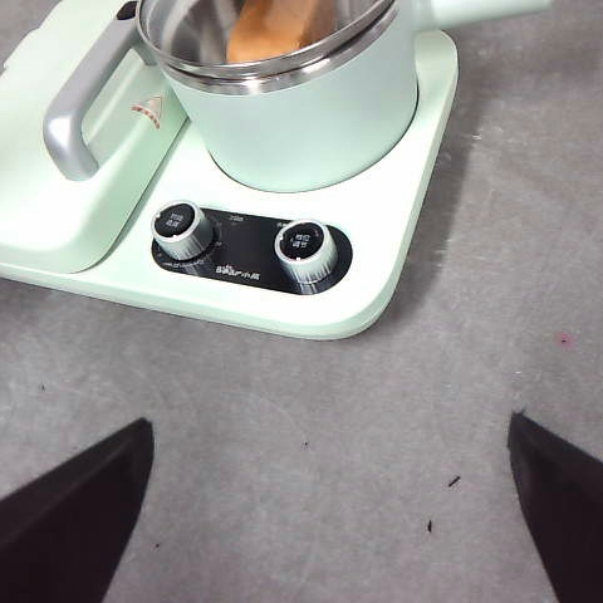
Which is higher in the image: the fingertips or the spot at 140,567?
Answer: The fingertips
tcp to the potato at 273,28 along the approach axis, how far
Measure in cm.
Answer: 25.4 centimetres
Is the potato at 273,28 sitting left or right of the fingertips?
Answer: Left
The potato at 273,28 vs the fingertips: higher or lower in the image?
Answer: Higher
